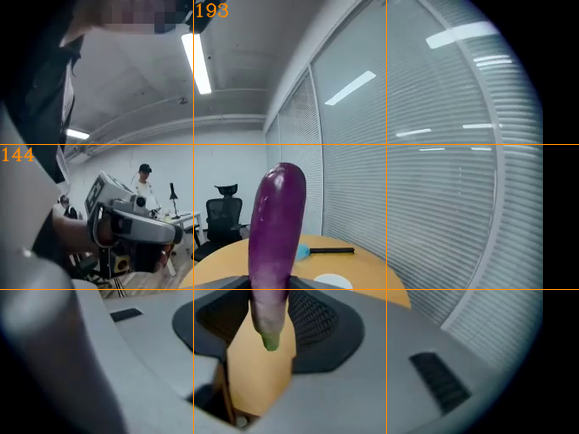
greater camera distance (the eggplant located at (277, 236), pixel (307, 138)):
pixel (307, 138)
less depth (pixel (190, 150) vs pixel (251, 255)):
pixel (251, 255)
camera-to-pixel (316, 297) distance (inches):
2.8
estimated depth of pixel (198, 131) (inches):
104.9
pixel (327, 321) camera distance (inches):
2.3
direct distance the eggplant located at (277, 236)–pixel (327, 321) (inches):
2.7
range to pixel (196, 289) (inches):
2.8
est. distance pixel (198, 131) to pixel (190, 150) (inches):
21.0
